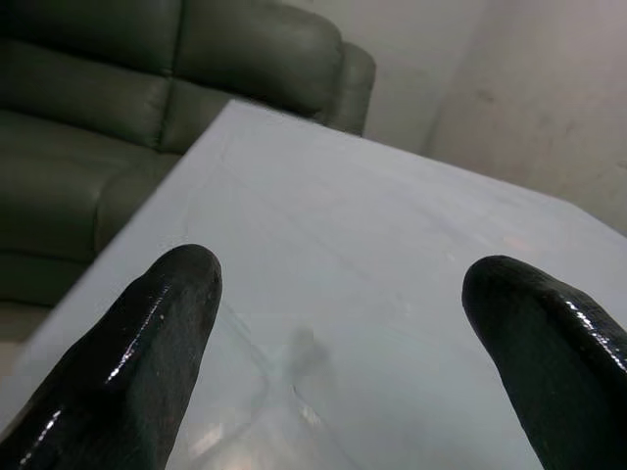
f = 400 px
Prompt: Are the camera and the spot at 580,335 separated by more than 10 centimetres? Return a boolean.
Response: false

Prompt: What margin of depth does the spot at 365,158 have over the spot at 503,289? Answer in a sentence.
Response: Depth-wise, the spot at 365,158 exceeds the spot at 503,289 by 58.8 centimetres.

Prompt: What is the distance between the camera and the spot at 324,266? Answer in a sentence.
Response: In camera coordinates, the spot at 324,266 has a depth of 28.5 centimetres.

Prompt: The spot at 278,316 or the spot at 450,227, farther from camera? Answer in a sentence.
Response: From the camera's viewpoint, the farther of the spot at 278,316 and the spot at 450,227 is the spot at 450,227.

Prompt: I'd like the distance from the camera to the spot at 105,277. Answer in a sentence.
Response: The distance between the camera and the spot at 105,277 comes out to 20.1 centimetres.

